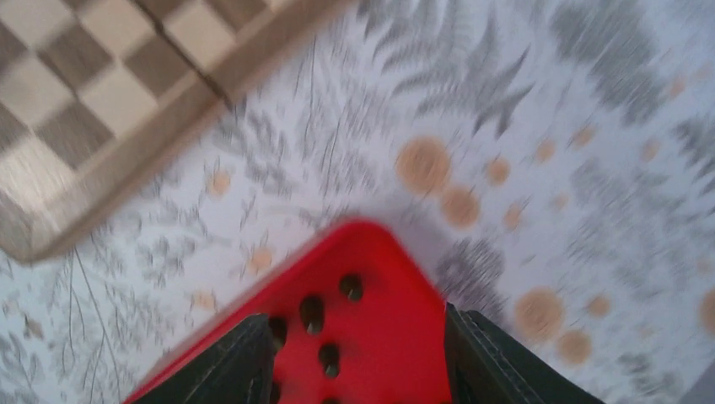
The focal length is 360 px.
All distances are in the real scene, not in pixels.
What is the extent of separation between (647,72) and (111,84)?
38.4 centimetres

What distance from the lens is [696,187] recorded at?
0.298 m

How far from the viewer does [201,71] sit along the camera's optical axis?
0.209m

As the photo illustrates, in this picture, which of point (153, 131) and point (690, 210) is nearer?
point (153, 131)

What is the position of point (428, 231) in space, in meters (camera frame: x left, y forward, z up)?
(-0.050, 0.260, -0.019)

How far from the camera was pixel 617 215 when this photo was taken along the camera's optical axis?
28.6 cm

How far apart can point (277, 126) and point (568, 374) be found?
0.289m

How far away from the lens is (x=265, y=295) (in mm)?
234

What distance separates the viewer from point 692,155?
29.7 cm

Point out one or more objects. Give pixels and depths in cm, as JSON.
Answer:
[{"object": "board", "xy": [85, 93], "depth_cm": 19.9}]

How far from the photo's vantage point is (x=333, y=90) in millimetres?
247

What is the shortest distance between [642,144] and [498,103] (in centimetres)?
12.9

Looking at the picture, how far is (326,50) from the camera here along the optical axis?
0.807 ft

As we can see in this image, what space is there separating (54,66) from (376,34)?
0.192 m

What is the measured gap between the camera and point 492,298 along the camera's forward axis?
0.269 m

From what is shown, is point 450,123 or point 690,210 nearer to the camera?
point 450,123

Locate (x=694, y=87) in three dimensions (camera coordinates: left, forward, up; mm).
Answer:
(-277, 297, 97)

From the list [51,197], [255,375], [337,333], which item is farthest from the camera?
[337,333]
